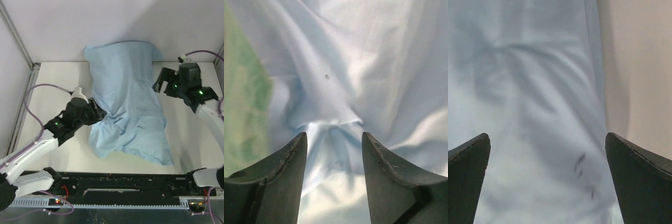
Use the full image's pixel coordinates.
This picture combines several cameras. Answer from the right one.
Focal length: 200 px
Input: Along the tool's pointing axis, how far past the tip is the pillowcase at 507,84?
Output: 7.9 cm
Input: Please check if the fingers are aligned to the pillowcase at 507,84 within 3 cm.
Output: no
